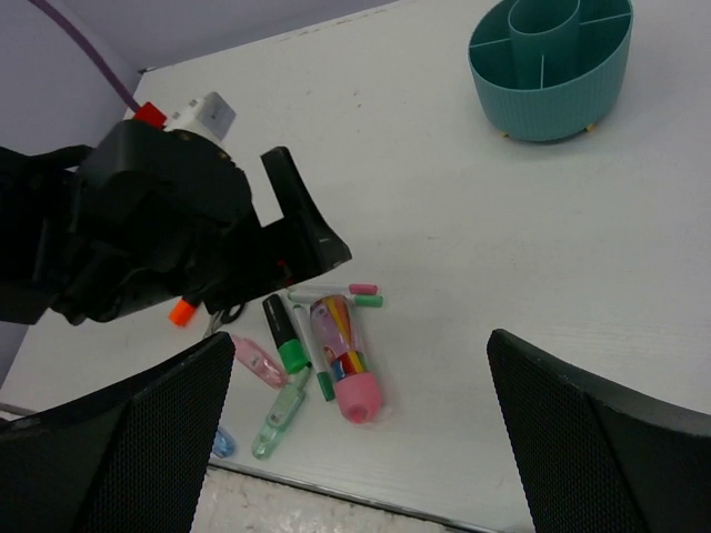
side shift to align with the black-and-green highlighter at (283, 331) (m): left by 0.09
sideways move to the teal organizer at (550, 61) (m): right by 0.18
end effector tip to the pink-capped glue stick tube at (346, 355) distance (m): 0.29
the teal organizer at (550, 61) depth from viewpoint (m): 0.42
